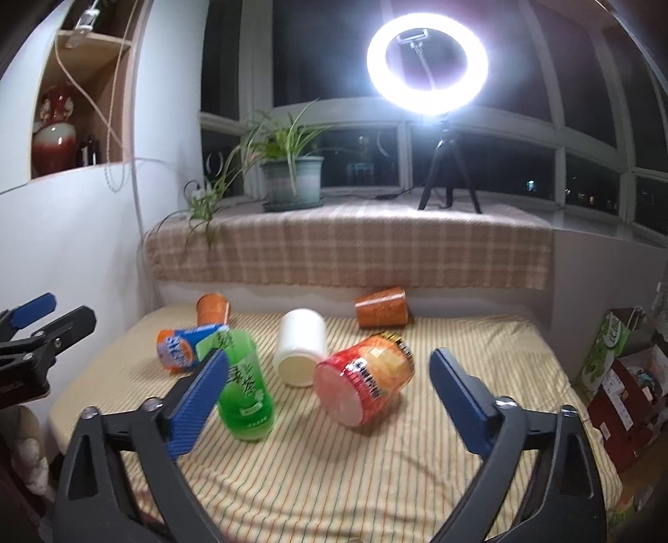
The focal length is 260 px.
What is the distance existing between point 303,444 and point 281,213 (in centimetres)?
41.0

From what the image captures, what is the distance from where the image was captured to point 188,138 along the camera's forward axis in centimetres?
64.0

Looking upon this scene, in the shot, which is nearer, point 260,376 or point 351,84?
point 260,376

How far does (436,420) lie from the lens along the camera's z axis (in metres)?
0.242

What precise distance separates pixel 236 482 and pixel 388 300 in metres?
0.340

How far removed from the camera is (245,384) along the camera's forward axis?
209 mm

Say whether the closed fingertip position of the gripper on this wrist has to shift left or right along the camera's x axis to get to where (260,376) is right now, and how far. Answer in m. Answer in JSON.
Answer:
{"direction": "left", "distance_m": 0.068}

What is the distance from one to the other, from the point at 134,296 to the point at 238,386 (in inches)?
20.16

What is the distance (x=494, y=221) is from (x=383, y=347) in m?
0.305

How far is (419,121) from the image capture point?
92.4 centimetres

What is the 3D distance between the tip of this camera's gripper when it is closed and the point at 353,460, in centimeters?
17.0

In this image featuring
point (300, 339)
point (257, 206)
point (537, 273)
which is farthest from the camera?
point (257, 206)

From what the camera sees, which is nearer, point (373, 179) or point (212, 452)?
point (212, 452)

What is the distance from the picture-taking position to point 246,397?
21.4cm

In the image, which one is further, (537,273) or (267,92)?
(267,92)

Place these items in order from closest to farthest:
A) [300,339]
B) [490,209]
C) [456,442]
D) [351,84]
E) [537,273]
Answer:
[456,442] → [300,339] → [537,273] → [490,209] → [351,84]

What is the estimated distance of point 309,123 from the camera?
1.013m

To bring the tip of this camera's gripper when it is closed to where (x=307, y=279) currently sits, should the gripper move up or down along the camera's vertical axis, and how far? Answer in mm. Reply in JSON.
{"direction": "up", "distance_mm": 32}

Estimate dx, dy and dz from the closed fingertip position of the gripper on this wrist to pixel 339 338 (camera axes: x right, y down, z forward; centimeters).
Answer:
(1.5, 6.6, 28.8)

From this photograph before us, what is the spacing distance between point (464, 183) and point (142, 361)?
1.293 metres

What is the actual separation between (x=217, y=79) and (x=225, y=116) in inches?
8.19

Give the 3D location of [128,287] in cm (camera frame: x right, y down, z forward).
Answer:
(-49.6, 2.7, 49.2)

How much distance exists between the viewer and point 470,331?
0.384 metres

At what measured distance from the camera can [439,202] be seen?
559 millimetres

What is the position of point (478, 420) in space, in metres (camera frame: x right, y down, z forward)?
(0.047, 0.045, 0.062)

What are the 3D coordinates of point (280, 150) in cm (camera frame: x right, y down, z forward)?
(-10.5, -26.9, 49.6)

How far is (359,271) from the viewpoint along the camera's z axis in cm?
45.2
